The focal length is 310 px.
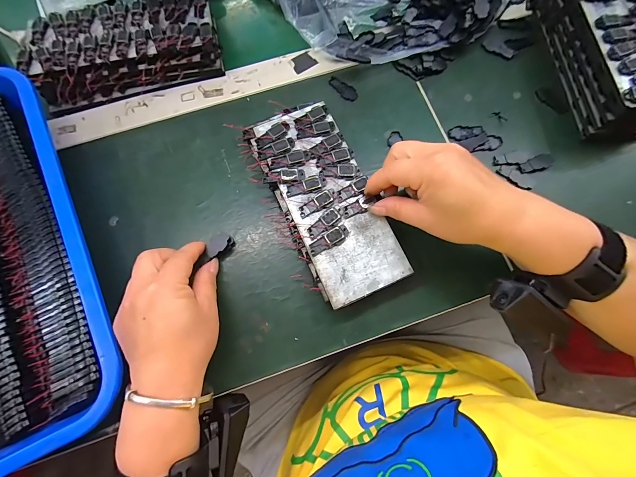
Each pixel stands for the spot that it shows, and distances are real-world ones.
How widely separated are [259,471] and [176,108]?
0.503 m

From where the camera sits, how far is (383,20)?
14.16 inches

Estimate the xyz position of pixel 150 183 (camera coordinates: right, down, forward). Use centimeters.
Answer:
(-17.8, -5.9, 33.1)

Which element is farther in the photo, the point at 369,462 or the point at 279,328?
the point at 279,328

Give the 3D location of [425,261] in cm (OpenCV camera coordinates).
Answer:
(10.5, 2.2, 29.7)

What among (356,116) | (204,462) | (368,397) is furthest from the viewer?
(356,116)

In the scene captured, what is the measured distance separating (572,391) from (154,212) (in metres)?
1.299

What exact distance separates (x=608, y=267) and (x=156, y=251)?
0.352m

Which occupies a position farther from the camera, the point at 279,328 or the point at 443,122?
the point at 443,122

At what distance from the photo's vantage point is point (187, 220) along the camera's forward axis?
31.9 centimetres

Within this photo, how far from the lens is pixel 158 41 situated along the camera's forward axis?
1.084 feet

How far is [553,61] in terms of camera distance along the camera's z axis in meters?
0.354

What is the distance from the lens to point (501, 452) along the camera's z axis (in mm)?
199

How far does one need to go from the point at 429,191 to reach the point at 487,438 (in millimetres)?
178

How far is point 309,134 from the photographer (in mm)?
307

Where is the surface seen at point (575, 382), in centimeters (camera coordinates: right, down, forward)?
(83.5, 46.7, 97.3)

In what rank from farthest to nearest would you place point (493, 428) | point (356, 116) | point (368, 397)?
point (356, 116) > point (368, 397) > point (493, 428)

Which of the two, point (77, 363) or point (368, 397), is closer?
point (77, 363)

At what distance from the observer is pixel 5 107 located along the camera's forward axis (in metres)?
0.318

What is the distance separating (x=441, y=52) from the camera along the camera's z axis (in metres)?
0.358

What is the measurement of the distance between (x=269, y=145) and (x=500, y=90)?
0.279 meters

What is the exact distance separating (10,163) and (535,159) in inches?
20.89

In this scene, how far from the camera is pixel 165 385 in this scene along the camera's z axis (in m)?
0.220
